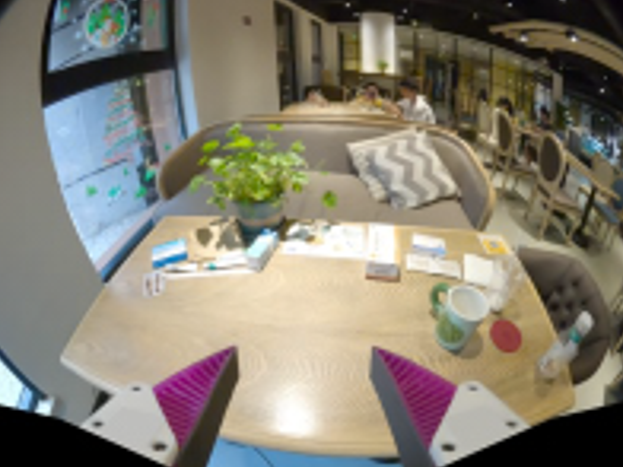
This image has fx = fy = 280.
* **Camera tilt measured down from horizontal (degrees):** 34°
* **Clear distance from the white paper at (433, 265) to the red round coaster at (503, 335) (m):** 0.161m
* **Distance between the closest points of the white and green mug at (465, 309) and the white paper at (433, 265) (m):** 0.146m
